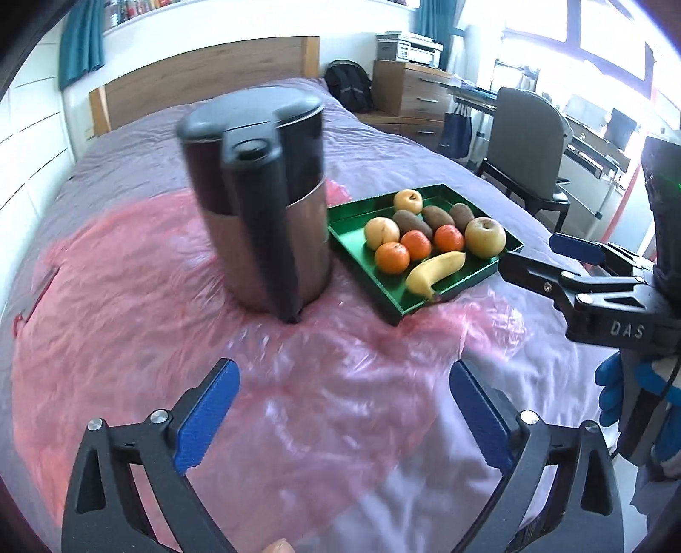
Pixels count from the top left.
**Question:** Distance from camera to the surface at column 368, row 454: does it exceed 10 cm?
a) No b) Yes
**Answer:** b) Yes

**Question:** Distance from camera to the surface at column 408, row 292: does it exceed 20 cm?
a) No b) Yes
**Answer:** b) Yes

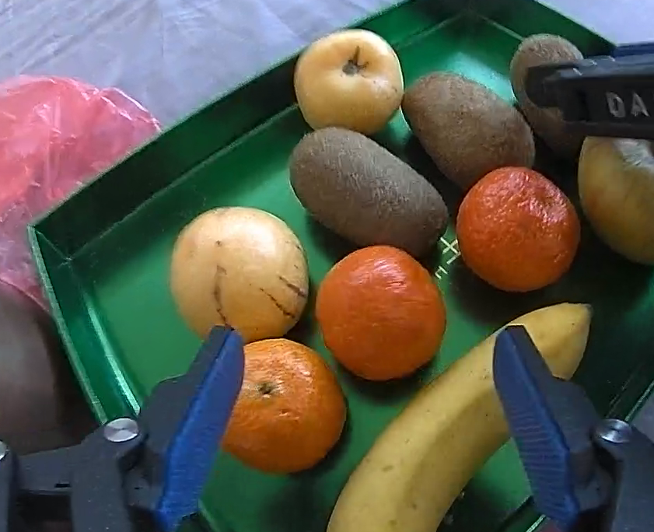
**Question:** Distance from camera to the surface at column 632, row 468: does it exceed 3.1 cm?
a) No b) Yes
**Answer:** b) Yes

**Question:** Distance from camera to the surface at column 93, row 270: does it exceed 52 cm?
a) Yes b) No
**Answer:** b) No

